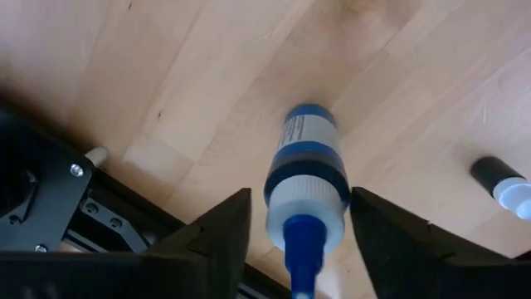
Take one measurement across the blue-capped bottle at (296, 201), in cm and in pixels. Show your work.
Actual span ≈ 3.1 cm
Edge pixels: (266, 204), (348, 198)
Span in the image = √((348 - 266)² + (204 - 198)²) = 82 px
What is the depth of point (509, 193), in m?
0.145
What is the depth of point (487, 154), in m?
0.170
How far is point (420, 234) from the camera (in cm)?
6.5
